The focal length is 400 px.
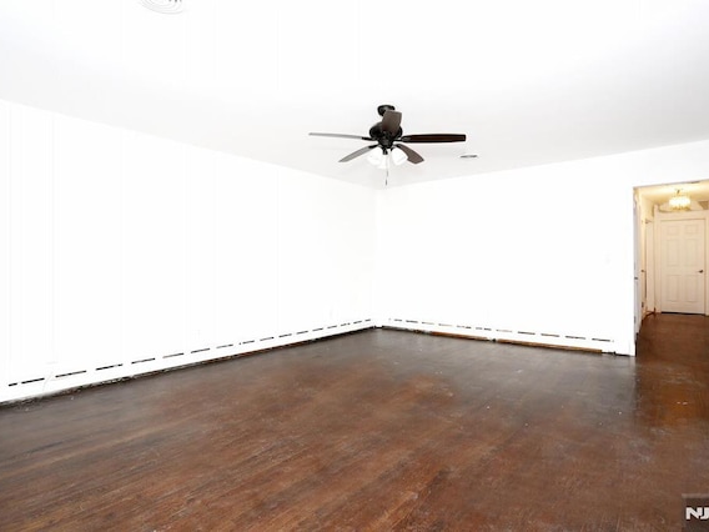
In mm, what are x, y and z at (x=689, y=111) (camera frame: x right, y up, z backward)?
(3177, 1460, -3705)

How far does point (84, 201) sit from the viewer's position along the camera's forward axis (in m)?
4.04

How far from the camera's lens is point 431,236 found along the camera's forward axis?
274 inches

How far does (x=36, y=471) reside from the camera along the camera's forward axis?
7.98 ft

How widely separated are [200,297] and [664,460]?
467 centimetres

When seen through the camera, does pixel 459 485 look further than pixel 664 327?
No

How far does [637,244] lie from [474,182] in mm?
2513

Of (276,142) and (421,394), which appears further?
(276,142)

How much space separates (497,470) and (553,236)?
423 cm

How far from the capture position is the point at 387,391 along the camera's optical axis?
3830 millimetres

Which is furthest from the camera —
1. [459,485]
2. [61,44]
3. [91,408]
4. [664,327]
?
[664,327]

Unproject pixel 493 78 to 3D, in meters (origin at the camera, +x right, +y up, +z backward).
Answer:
(1.07, 1.44, -3.04)

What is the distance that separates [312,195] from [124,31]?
158 inches

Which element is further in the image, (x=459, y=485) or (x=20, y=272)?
(x=20, y=272)

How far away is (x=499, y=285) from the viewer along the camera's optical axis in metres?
6.19

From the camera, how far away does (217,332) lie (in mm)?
5148

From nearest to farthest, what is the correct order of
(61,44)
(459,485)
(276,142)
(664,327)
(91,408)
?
(459,485) < (61,44) < (91,408) < (276,142) < (664,327)

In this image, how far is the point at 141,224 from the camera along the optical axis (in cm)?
446

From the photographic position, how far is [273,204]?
5.83m

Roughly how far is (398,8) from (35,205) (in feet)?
12.0

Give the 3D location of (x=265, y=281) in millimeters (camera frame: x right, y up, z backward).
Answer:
(-1269, -223, -5690)

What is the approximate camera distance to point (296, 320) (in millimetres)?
6116
